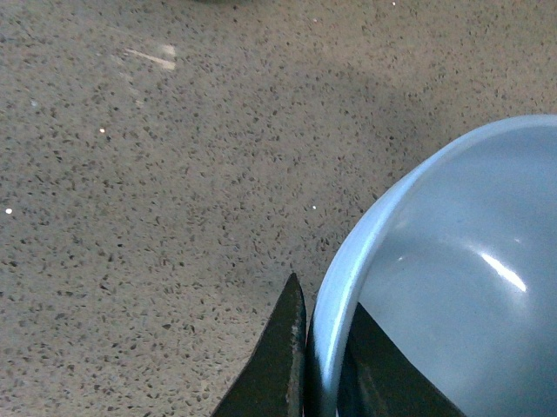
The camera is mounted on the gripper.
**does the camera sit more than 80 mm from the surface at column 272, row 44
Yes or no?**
yes

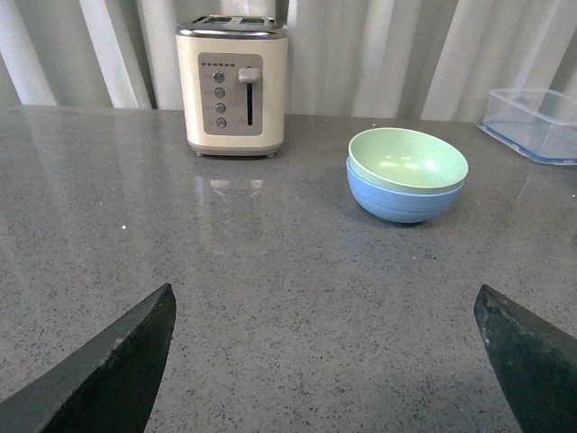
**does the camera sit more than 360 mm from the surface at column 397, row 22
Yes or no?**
yes

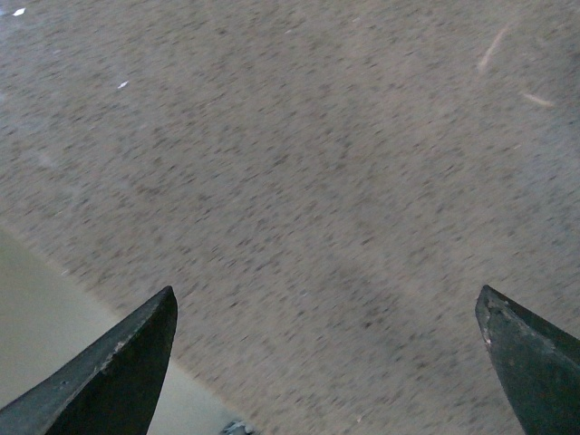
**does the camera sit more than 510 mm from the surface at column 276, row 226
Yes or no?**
no

